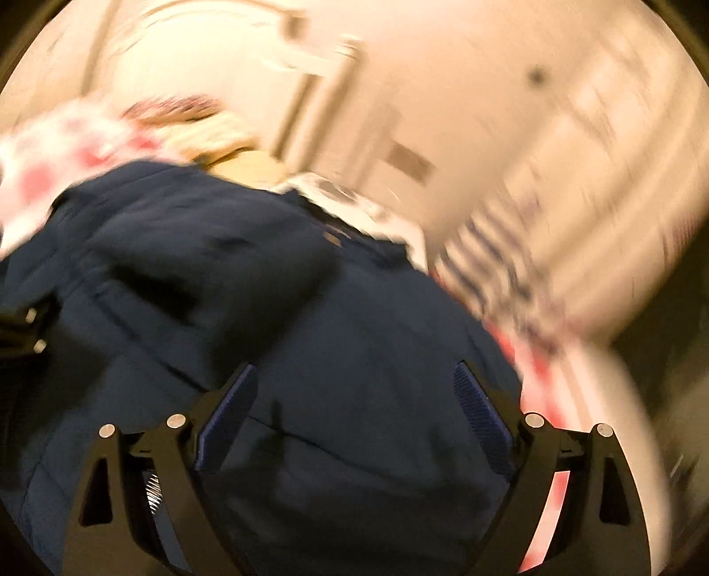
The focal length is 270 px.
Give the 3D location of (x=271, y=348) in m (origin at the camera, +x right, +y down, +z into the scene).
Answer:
(-0.055, 0.036, 0.173)

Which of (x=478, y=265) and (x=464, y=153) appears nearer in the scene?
(x=478, y=265)

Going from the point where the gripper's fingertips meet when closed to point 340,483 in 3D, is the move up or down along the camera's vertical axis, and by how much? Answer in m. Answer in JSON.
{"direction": "down", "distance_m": 0.069}

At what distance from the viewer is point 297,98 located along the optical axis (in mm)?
766

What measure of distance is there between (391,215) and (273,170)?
0.44 metres

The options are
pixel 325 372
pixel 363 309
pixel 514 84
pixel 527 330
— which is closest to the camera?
pixel 325 372

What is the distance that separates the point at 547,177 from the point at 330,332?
0.72 meters

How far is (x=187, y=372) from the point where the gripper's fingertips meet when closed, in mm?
97

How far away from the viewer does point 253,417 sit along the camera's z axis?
0.14 meters

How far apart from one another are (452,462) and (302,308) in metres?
0.16

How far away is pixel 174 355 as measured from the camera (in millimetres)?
132

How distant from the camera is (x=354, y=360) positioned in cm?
20.1

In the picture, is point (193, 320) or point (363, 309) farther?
point (363, 309)

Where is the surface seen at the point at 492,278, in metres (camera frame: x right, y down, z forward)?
(0.380, -0.044, 0.693)

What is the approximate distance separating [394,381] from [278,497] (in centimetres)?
12.1

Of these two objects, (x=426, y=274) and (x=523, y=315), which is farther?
(x=523, y=315)

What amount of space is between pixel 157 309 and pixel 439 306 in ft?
0.90

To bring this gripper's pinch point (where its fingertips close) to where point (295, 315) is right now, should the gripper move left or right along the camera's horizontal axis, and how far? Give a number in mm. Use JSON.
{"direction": "left", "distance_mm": 45}

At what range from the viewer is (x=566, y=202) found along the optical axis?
51.2 cm

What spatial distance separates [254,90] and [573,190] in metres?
1.09

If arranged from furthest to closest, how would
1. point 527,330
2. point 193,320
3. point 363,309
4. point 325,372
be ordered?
point 527,330
point 363,309
point 325,372
point 193,320

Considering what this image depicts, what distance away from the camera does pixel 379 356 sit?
214 mm

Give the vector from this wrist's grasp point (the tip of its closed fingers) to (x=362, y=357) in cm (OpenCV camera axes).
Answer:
(0.4, 1.2, 7.7)

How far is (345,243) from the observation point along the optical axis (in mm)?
309

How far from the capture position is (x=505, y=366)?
0.26 m

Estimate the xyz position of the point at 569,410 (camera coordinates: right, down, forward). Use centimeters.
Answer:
(34.8, 19.0, 31.0)

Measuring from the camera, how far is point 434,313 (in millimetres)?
291
